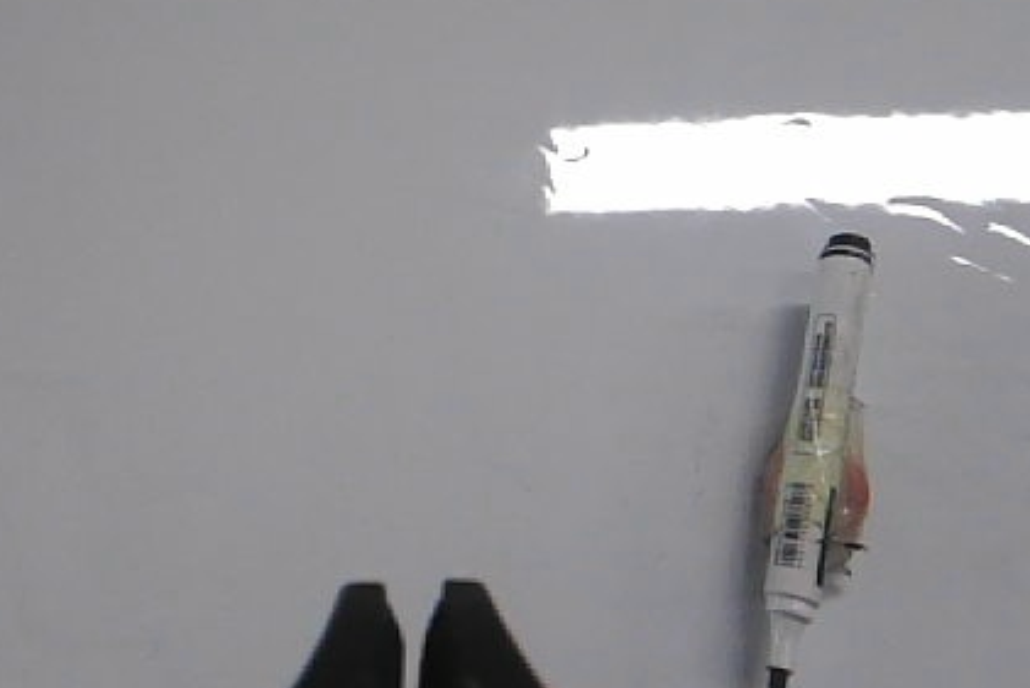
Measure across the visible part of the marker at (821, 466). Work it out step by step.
Actual size ≈ 2.6 cm
Endpoints: (769, 465), (862, 467)
Size in the image = sqrt((862 - 769)^2 + (467 - 465)^2) = 93 px
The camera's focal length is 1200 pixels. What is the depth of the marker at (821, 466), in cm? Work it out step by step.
Depth = focal length * actual size / size in the image = 1200 * 2.6 / 93 = 33.5 cm
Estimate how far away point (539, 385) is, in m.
0.367
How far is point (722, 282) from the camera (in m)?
0.382
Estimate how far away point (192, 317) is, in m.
0.374
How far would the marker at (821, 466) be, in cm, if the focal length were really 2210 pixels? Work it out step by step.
Depth = focal length * actual size / size in the image = 2210 * 2.6 / 93 = 61.8 cm
